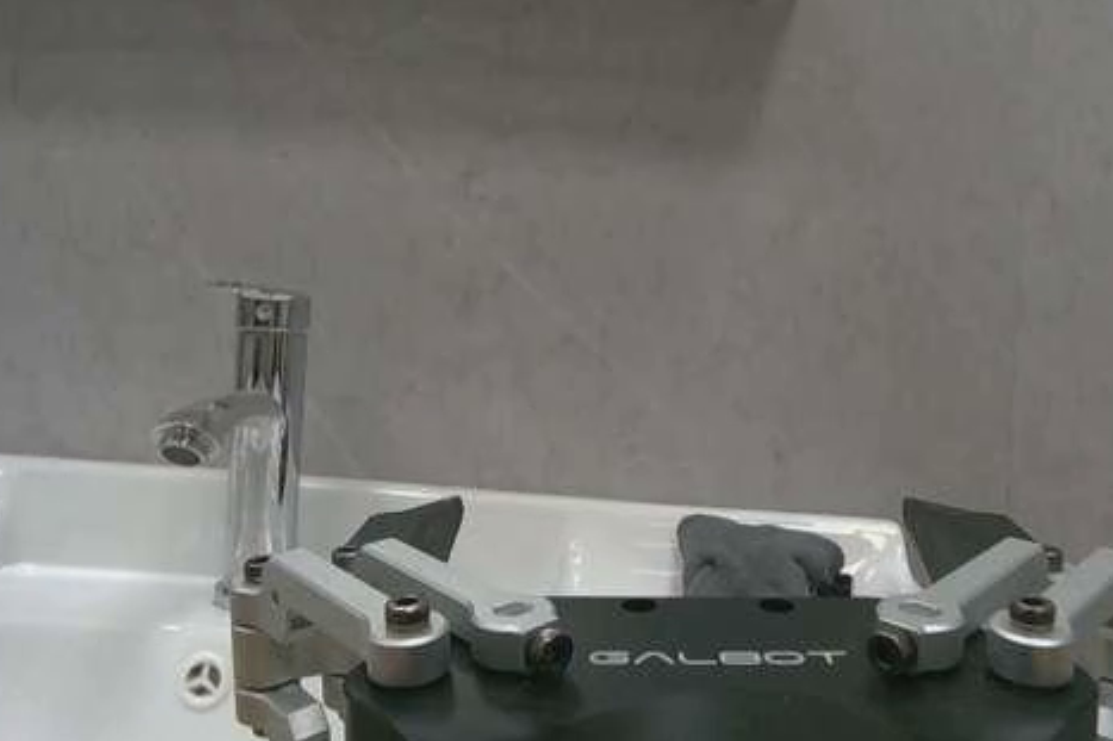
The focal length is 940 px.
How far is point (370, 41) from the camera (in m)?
0.662
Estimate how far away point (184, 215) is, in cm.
65.7
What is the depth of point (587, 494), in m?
0.643
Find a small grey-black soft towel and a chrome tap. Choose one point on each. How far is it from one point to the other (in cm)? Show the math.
Small grey-black soft towel: at (732, 558), depth ≈ 54.7 cm
Chrome tap: at (260, 463), depth ≈ 56.1 cm
Gap in the image plane ≈ 28.8 cm
Depth gap = 56.1 - 54.7 = 1.4 cm
Straight-line distance = √(gap in the image plane² + depth gap²) = √(28.8² + 1.4²) = 28.8 cm
